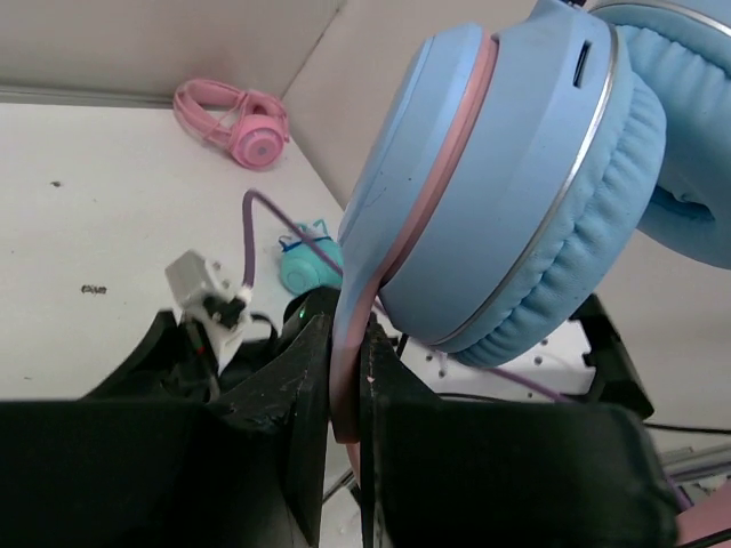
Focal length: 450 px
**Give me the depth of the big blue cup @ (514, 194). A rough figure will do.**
The camera sees the big blue cup @ (514, 194) at a depth of 0.08 m.

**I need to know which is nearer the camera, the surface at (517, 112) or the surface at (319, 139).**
Between the surface at (319, 139) and the surface at (517, 112), the nearer to the camera turns out to be the surface at (517, 112).

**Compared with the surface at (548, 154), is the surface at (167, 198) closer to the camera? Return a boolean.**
False

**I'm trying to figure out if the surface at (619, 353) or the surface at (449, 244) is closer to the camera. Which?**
In this photo, of the surface at (619, 353) and the surface at (449, 244), the one closer to the camera is the surface at (449, 244).

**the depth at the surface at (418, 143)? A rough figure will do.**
Relative to the camera, the surface at (418, 143) sits at a depth of 0.09 m.

